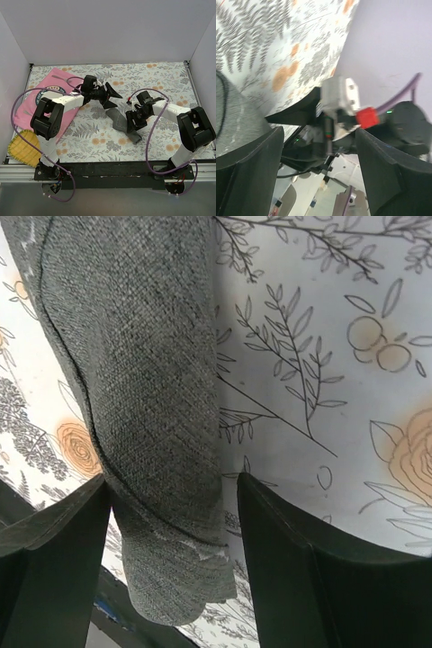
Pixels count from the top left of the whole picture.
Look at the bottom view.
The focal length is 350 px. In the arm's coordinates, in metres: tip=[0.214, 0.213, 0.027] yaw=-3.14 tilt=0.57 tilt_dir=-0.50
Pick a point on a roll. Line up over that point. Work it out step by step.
Roll: pixel (151, 378)
Spot straight below the gripper: (174, 481)
Error right in the image: about 0.000 m
Error up in the image: about 0.053 m
Image right, in the arm's axes = (cos(yaw), sin(yaw)) = (cos(-3.14), sin(-3.14)) = (-1.000, -0.002)
Image up, in the arm's axes = (-sin(yaw), cos(yaw)) = (0.002, -1.000)
Move = error right * image right + error up * image up = 0.000 * (-1.000, -0.002) + 0.053 * (0.002, -1.000) = (0.000, -0.053) m
New position = tip + move = (0.214, 0.213) + (0.000, -0.053) = (0.214, 0.160) m
Length of the move = sqrt(0.000^2 + (-0.053)^2) = 0.053 m
Already lined up (within 0.02 m)? 0.053 >= 0.02, so no
